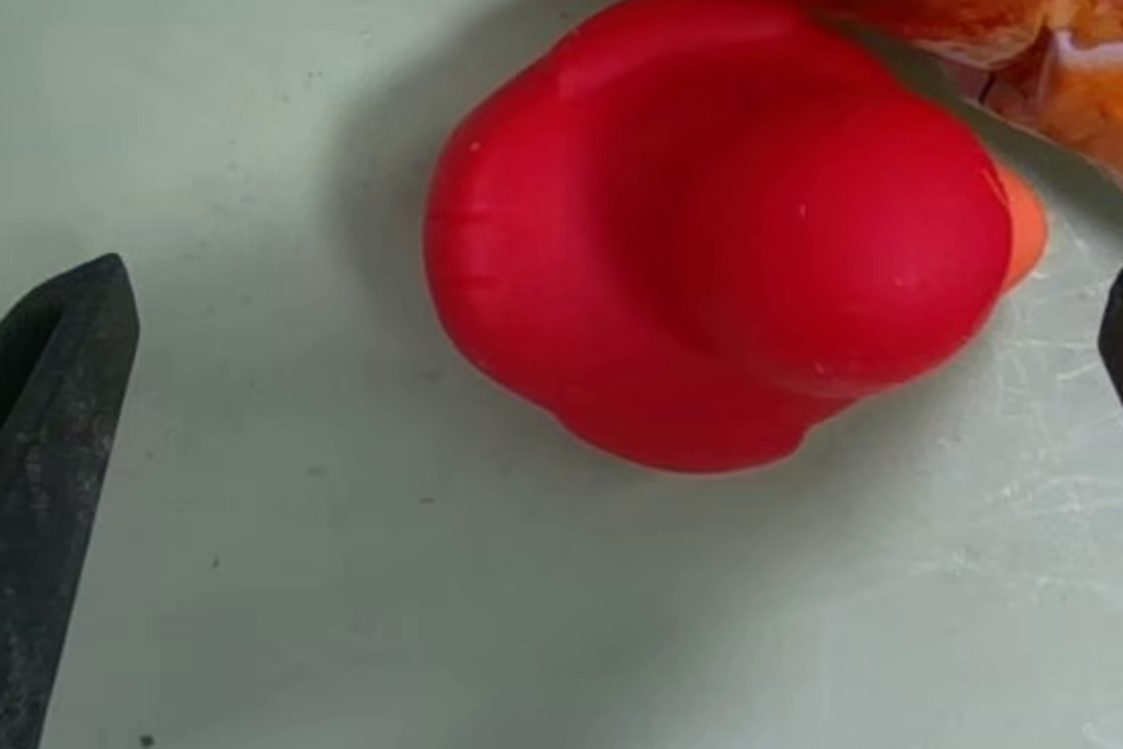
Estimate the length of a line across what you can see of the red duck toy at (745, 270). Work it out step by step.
Real size ≈ 4.2 cm
Opposite edges: (536, 61), (868, 393)
Size in the image = √((868 − 536)² + (393 − 61)²) = 470 px
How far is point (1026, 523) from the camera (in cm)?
14.8
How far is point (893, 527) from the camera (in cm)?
14.7
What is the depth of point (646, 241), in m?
0.11
